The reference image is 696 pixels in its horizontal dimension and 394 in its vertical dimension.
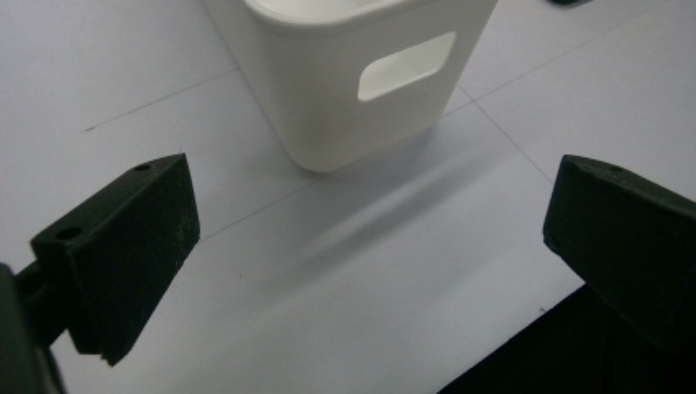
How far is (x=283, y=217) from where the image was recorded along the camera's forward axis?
0.174 meters

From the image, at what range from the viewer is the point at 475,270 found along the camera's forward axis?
0.164m

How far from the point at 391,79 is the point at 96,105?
0.558 feet

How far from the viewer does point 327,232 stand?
0.171m

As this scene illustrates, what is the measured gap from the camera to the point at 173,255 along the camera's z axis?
0.083m

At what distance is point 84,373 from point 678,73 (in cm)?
35.4

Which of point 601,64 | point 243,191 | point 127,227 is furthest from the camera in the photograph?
point 601,64

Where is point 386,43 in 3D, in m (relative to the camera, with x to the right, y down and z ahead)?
(0.012, -0.049, 0.112)

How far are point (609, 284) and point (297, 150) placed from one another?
0.413 ft

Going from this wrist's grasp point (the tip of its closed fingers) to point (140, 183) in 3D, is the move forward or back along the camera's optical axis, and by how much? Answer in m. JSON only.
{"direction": "back", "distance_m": 0.035}

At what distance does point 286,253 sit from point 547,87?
7.14 inches

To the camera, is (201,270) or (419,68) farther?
(419,68)

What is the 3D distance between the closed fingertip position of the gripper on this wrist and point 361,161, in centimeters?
8.2

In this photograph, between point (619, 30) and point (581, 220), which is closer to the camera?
point (581, 220)

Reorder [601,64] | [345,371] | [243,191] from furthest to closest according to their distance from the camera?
[601,64] > [243,191] > [345,371]

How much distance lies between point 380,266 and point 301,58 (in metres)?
0.098

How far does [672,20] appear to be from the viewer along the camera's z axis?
240 mm

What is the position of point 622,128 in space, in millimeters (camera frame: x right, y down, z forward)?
(156, -39, 201)

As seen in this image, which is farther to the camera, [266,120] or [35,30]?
[35,30]

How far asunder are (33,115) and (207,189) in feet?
0.374

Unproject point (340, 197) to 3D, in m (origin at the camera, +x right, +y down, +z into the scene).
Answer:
(-0.004, 0.000, 0.179)

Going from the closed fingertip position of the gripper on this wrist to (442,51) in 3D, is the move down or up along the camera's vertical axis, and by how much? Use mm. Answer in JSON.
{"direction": "up", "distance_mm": 54}

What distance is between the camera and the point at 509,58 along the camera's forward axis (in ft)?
0.734

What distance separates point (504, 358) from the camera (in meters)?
0.146

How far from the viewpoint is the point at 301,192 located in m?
0.180

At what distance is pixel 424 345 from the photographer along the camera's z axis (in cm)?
14.9

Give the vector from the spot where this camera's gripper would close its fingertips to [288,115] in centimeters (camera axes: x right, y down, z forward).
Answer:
(-2.8, -2.7, 3.2)
